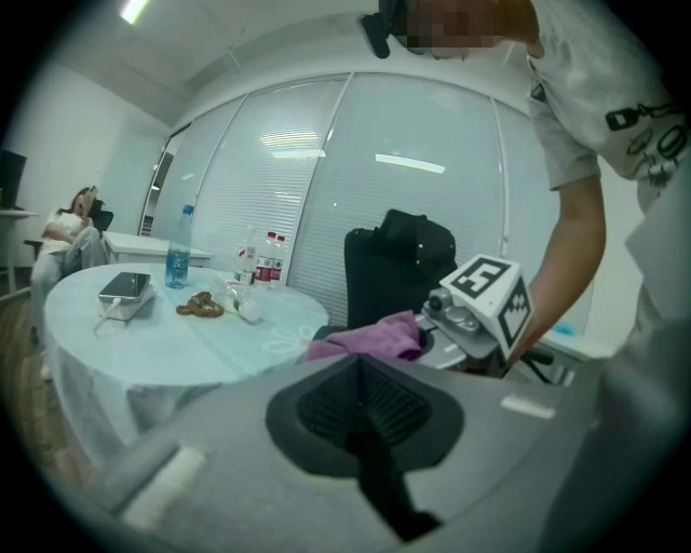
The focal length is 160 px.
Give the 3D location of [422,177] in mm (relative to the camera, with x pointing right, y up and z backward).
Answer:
(388, 520, -758)

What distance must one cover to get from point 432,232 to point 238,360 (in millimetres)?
708

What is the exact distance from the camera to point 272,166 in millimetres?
894

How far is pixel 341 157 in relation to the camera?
0.82 metres

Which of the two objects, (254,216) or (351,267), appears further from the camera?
(254,216)

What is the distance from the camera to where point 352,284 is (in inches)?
22.59

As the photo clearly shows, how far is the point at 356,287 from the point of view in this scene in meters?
0.57

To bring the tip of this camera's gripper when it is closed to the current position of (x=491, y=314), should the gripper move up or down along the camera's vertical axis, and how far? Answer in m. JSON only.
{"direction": "up", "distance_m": 0.022}

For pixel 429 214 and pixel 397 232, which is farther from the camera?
pixel 429 214

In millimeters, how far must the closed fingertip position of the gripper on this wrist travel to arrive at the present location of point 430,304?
113

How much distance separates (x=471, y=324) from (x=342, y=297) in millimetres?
719

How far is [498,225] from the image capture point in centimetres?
69.6

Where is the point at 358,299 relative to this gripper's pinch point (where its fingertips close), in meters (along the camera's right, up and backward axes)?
(0.022, -0.036, -0.453)

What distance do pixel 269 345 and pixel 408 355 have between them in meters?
0.23

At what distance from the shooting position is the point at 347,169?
81.9 cm

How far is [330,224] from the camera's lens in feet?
2.74

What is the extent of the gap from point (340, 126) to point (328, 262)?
880 millimetres

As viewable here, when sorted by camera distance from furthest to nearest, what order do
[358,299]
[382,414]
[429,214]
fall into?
1. [429,214]
2. [358,299]
3. [382,414]

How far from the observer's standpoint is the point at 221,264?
949 millimetres

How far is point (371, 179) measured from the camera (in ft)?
2.62

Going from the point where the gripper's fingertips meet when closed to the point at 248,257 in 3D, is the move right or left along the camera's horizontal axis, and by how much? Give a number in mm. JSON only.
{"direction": "left", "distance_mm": 393}

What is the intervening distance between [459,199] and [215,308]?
3.588ft

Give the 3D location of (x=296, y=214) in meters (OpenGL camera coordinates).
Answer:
(-0.304, 0.337, -0.859)

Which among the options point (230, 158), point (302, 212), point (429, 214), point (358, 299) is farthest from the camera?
point (230, 158)

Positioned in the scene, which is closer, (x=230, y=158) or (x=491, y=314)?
(x=491, y=314)

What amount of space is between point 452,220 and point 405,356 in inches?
33.47

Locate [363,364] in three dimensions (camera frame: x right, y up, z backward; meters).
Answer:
(0.009, -0.060, -0.099)
